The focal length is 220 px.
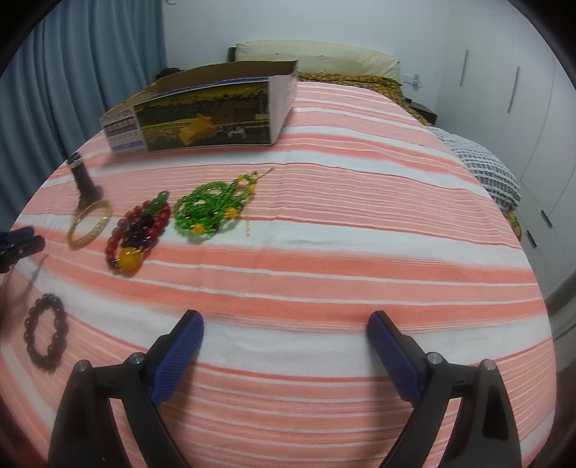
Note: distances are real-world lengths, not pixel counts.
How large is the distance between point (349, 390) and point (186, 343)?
0.076m

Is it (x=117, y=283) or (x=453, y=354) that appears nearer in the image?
(x=453, y=354)

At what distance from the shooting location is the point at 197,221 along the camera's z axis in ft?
0.473

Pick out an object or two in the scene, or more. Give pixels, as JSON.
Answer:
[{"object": "grey checked blanket", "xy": [486, 169]}, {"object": "dark bead bracelet", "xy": [44, 337]}, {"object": "green bead necklace", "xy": [212, 209]}, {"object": "watch", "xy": [84, 180]}, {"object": "blue curtain", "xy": [71, 72]}]

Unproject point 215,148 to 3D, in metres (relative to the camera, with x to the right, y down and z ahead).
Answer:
(-0.077, -0.114, 0.224)

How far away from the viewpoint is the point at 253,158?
20.5 centimetres

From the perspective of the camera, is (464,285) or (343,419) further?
(464,285)

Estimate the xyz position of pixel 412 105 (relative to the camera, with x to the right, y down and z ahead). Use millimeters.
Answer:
(1216, -1356, 1495)

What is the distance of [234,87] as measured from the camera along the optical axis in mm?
170

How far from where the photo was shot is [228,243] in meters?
0.139

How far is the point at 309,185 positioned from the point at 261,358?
0.133m

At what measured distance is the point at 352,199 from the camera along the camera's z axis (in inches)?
6.47

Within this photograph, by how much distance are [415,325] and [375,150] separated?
0.196 metres

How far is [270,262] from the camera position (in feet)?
0.424

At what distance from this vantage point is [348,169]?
0.191m

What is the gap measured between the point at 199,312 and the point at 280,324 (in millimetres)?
43

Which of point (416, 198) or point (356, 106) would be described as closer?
point (416, 198)

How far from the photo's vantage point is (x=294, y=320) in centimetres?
10.7
